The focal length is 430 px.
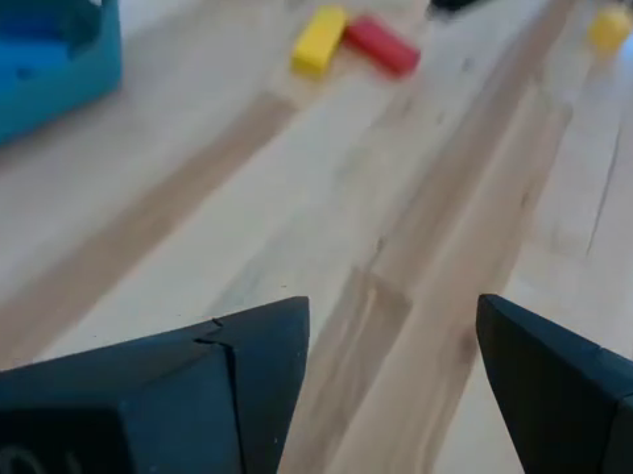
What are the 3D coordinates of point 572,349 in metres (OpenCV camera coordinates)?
(0.044, 0.019, 0.069)

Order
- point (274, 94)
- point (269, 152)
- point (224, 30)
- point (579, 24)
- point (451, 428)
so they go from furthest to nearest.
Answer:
1. point (579, 24)
2. point (224, 30)
3. point (274, 94)
4. point (269, 152)
5. point (451, 428)

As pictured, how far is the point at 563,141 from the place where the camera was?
1.096 feet

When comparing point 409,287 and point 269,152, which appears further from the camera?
point 269,152

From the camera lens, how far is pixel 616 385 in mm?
57

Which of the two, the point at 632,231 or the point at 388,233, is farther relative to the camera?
the point at 632,231

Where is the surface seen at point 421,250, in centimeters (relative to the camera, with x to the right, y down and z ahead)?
(6.3, 0.8, 25.3)

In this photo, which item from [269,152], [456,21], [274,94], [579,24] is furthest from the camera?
[579,24]

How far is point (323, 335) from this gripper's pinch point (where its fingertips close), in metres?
0.113

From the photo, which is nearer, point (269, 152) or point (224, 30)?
point (269, 152)

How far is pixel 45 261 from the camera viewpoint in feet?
0.707

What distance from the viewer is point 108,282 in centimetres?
21.5

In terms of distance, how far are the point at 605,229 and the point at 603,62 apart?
0.231m

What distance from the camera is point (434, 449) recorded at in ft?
0.639

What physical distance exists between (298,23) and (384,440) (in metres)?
0.318

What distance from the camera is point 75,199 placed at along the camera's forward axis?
23.6cm

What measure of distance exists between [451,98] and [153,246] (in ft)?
0.824

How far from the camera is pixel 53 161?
0.808ft

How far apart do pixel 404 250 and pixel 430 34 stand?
0.239 metres

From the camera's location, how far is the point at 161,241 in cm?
23.0

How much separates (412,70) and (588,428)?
333 mm

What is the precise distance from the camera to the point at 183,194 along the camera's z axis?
0.814 feet

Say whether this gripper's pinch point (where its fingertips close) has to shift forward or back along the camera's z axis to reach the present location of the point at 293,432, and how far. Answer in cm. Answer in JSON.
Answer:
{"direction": "forward", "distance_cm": 8.2}

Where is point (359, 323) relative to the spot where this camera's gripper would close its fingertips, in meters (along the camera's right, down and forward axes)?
(0.003, 0.025, 0.115)

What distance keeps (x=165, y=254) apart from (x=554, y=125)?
0.318m

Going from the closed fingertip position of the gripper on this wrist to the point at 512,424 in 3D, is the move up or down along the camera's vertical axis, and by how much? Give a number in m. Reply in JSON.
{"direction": "down", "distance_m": 0.019}

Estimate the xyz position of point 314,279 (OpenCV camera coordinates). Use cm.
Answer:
(0.0, 2.3, 23.2)
